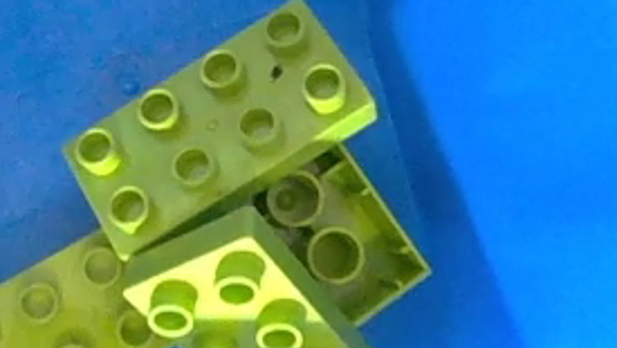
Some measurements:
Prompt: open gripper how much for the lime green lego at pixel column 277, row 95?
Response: The lime green lego at pixel column 277, row 95 measures 0.030 m across.

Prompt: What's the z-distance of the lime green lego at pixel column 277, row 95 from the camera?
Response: The depth at the lime green lego at pixel column 277, row 95 is 0.189 m.

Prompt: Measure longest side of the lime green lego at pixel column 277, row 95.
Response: A ruler laid along the lime green lego at pixel column 277, row 95 would read about 0.062 m.

